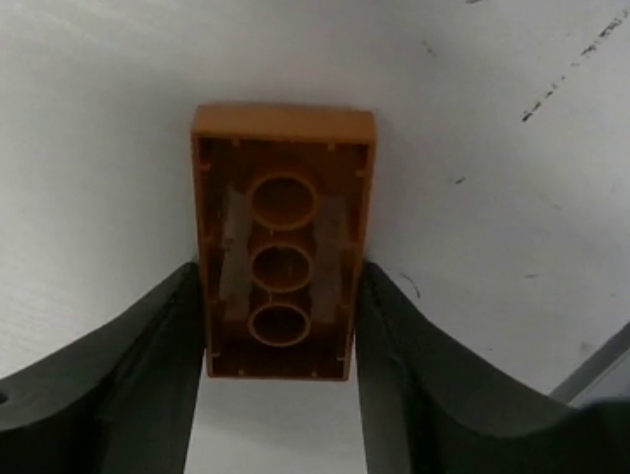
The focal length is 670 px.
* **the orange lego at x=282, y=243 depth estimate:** 12.5 centimetres
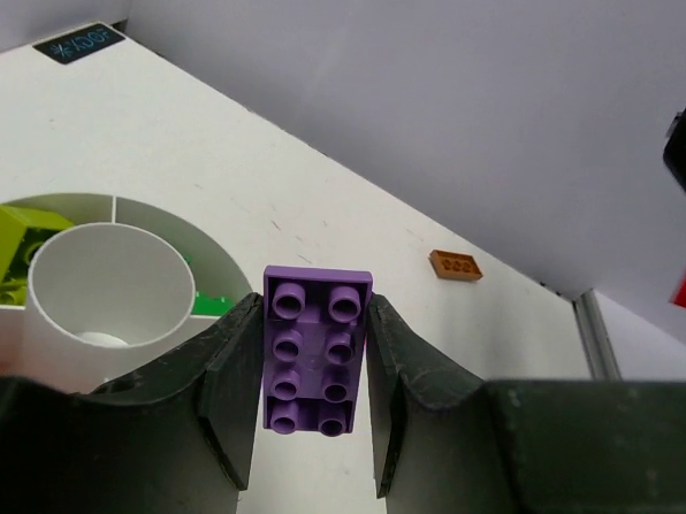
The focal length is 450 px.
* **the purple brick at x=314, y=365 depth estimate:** 14.3 centimetres
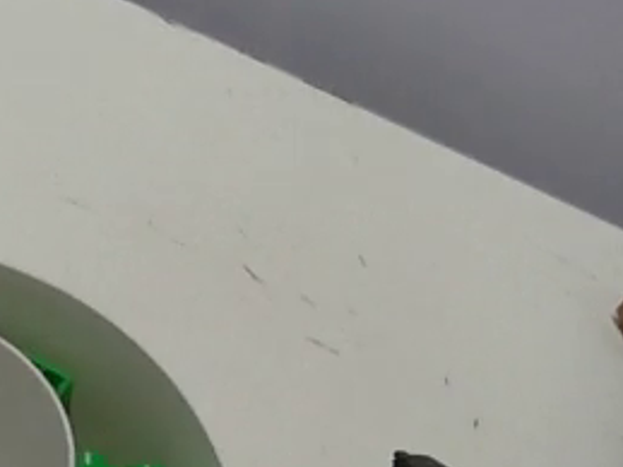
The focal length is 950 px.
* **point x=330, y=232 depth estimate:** 44.6 centimetres
